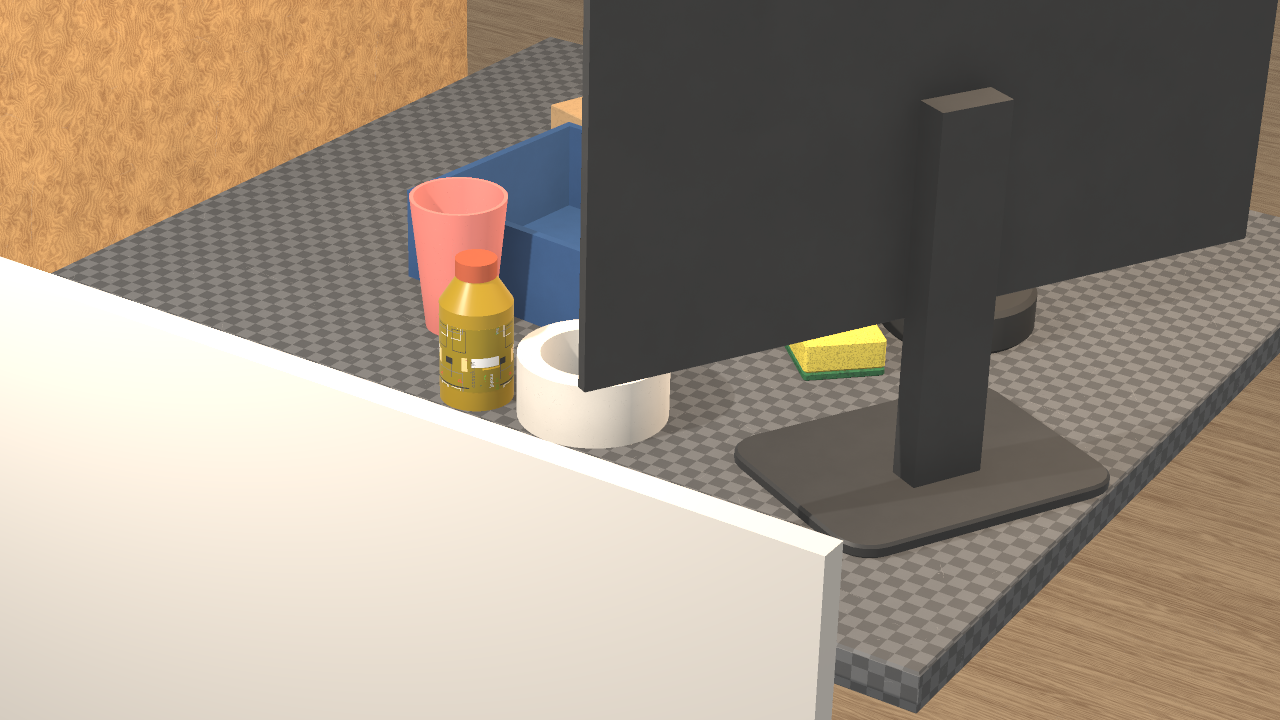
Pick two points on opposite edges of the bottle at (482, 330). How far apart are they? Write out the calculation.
Real span ~ 5.2 cm
Edges: (439, 330), (513, 330)
Span in pixels = 513 - 439 = 74 px
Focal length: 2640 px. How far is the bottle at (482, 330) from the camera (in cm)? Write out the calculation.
Depth = focal length * real span / span in pixels = 2640 * 5.2 / 74 = 185.5 cm
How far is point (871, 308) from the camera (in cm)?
173.3
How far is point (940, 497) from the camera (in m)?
1.77
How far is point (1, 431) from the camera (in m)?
1.76
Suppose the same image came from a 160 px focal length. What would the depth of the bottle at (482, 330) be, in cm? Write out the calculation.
Depth = focal length * real span / span in pixels = 160 * 5.2 / 74 = 11.2 cm
